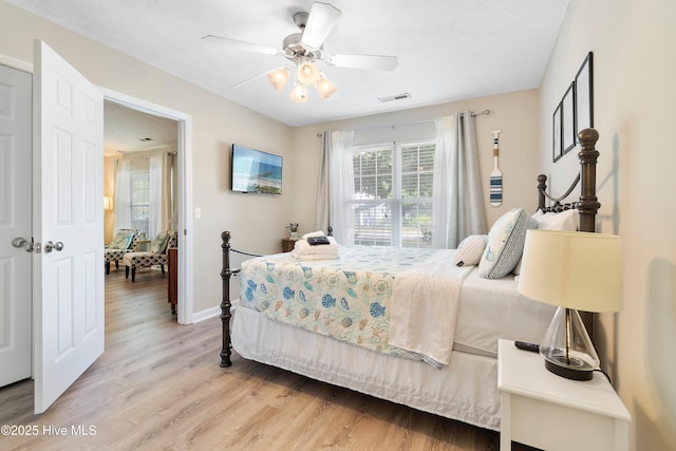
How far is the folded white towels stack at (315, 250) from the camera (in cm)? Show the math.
Edge pixels: (292, 252), (339, 250)
True size across the line of sight ≈ 35.9 cm
Apparent size = √((339 − 292)² + (252 − 250)²) = 47 px
Focal length ≈ 310 px
Depth = focal length × true size ÷ apparent size = 310 × 35.9 ÷ 47 = 236.8 cm
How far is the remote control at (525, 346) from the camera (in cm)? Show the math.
Edge pixels: (514, 344), (539, 349)
True size across the line of sight ≈ 10.1 cm
Apparent size = √((539 − 514)² + (349 − 344)²) = 25 px
Depth = focal length × true size ÷ apparent size = 310 × 10.1 ÷ 25 = 125.2 cm
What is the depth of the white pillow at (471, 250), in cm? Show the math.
Edge pixels: (476, 234), (463, 267)
True size across the line of sight ≈ 23.5 cm
Apparent size = √((476 − 463)² + (267 − 234)²) = 35 px
Depth = focal length × true size ÷ apparent size = 310 × 23.5 ÷ 35 = 208.1 cm
